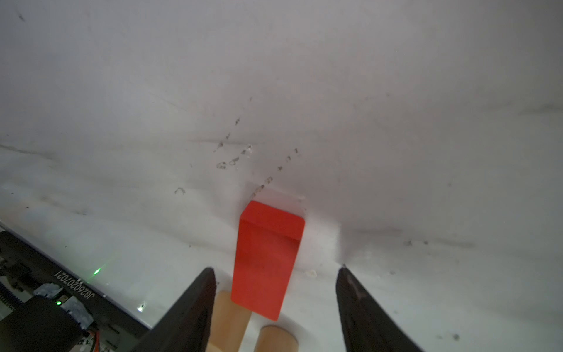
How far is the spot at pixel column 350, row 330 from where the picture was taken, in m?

Around 0.080 m

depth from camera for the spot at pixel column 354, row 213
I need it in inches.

Around 3.6 in

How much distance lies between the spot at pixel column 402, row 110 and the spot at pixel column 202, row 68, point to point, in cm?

Around 8.0 cm

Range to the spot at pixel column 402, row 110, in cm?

Around 7.0 cm

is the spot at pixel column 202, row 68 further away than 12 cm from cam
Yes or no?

No

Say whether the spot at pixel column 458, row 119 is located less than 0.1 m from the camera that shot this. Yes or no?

Yes

